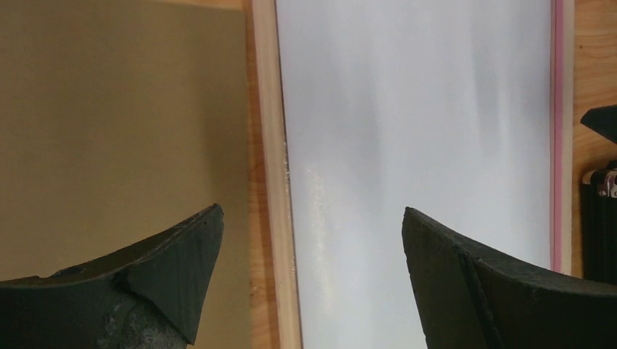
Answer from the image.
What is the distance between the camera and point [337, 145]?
28.9cm
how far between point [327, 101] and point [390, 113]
6.3cm
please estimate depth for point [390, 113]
30.1cm
